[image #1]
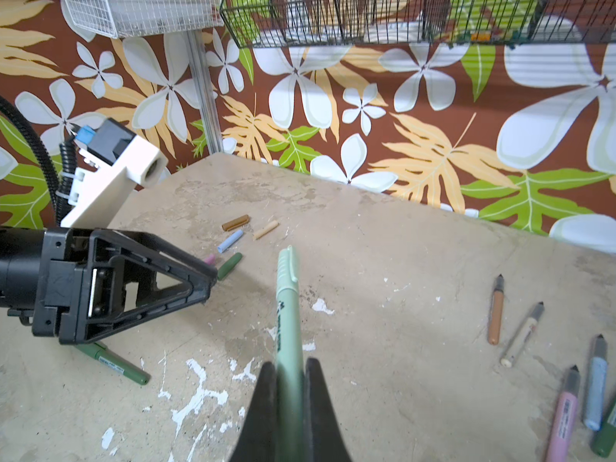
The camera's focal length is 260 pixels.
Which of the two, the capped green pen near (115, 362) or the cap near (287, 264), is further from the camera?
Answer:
capped green pen
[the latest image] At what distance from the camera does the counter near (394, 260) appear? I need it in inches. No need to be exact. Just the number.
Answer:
17
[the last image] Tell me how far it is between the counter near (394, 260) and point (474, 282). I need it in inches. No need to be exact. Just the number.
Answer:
4
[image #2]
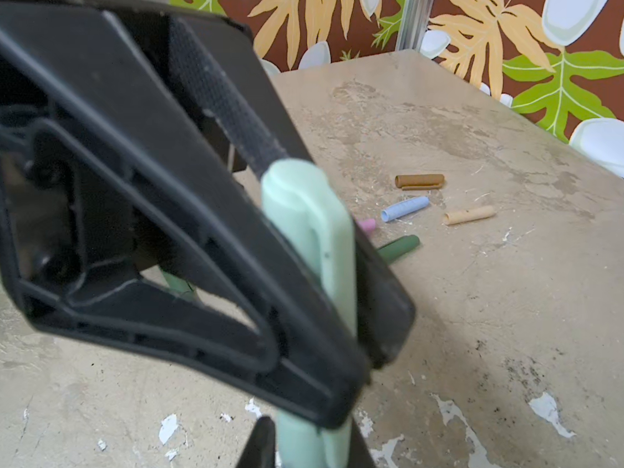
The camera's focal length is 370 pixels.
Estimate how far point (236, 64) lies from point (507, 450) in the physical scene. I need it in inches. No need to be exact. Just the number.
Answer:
12
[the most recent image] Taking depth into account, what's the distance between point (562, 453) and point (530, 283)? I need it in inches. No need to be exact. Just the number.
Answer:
6
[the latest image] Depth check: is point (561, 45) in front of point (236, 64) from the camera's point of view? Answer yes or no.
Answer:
No.
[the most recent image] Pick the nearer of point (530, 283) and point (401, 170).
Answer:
point (530, 283)
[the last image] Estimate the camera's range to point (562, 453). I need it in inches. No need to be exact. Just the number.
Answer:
10
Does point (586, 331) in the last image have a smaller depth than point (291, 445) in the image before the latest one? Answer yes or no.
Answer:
No.
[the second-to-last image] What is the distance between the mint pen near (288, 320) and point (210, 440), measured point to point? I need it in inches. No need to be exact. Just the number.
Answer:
9
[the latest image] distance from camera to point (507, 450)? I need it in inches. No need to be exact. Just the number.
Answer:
10
